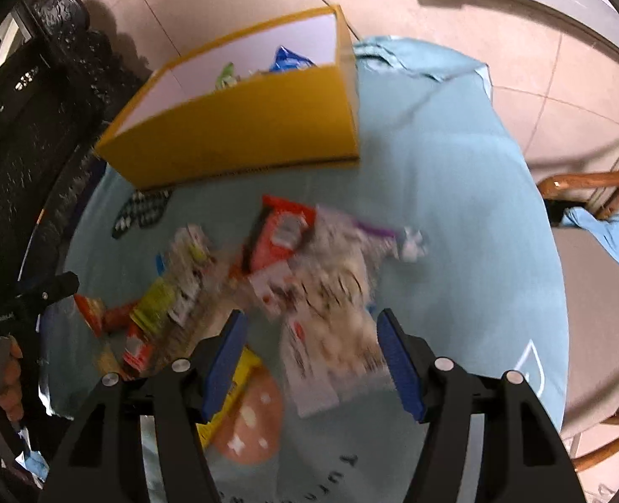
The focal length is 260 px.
> Would the surface at x=201, y=83 be farther from the viewpoint than the surface at x=310, y=360? Format: JSON
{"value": true}
> What's the depth to the surface at x=302, y=269? Measure in inches. Format: JSON
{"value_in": 7.1}
> Where in the image can you see the blue packet? Format: JSON
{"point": [291, 60]}
